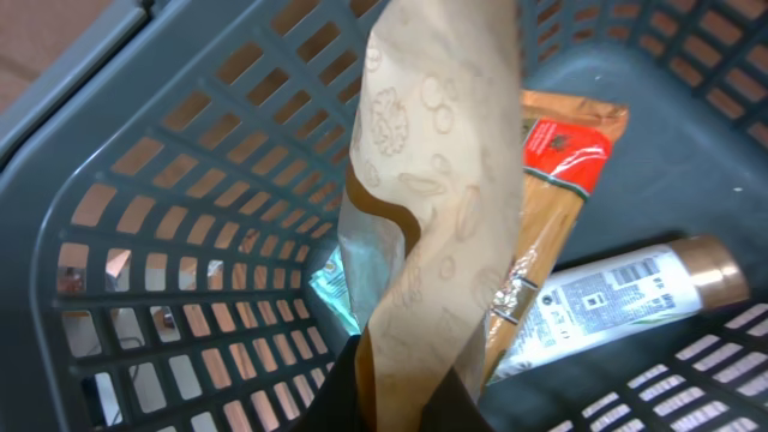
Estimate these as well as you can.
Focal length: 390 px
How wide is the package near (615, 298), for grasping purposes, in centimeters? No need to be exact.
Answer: 5 centimeters
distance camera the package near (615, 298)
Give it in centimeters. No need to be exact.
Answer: 26 centimeters
